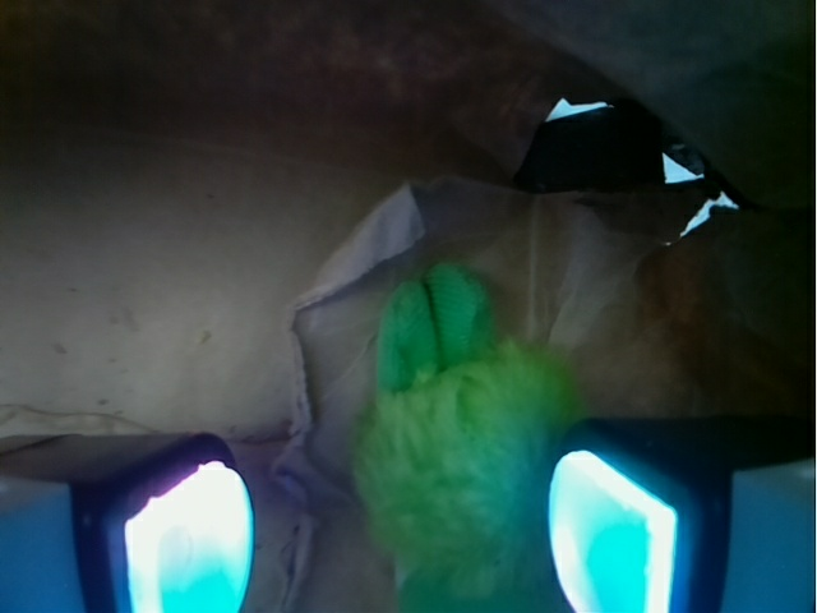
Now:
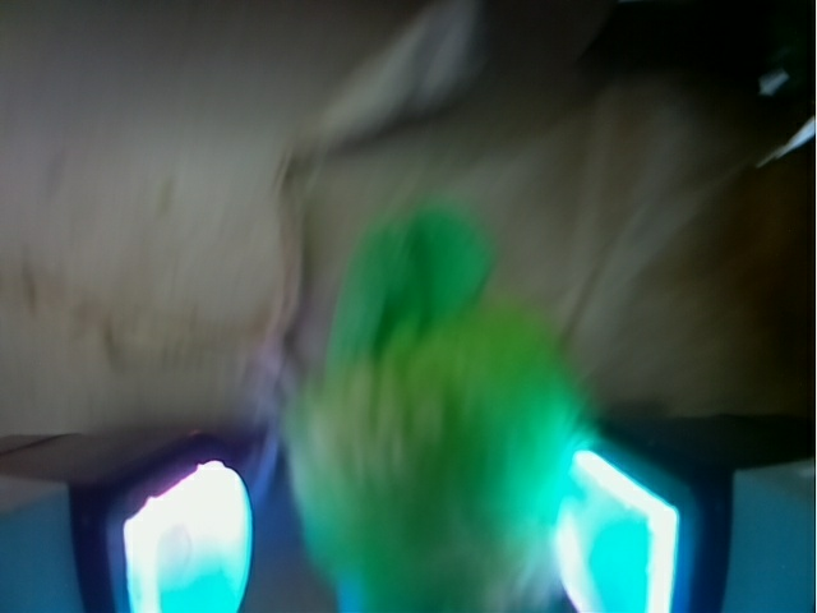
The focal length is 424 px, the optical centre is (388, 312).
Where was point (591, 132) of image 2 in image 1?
[522, 245]
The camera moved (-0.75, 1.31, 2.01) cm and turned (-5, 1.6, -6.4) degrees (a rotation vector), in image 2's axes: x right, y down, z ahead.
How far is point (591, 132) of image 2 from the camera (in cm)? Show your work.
In image 1: (522, 245)
Lens distortion: small
With the camera's turn undone = (522, 245) rotated by (5, -1.6, 6.4) degrees = (520, 222)
Disparity in y = 222 - 132 = 90 px
Pixels from centre = 222 - 312 = -90 px
Depth = (focal length * move down - pixels from centre * move ahead) / disparity = (424 * 1.31 - (-90) * 2.01) / 90 = (555.44 - (-180.9)) / 90 = 736.34 / 90 = 8.2 cm
